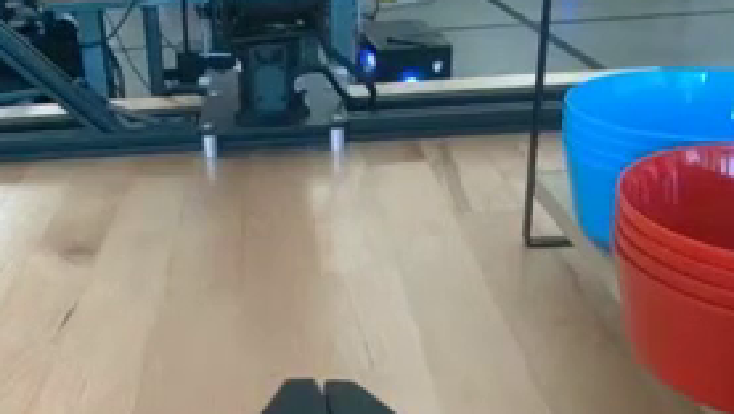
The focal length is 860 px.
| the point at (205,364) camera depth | 16.5 in |
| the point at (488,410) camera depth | 15.4 in |
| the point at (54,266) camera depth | 20.5 in |
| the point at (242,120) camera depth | 28.3 in |
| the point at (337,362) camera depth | 16.7 in |
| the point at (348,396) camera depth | 3.8 in |
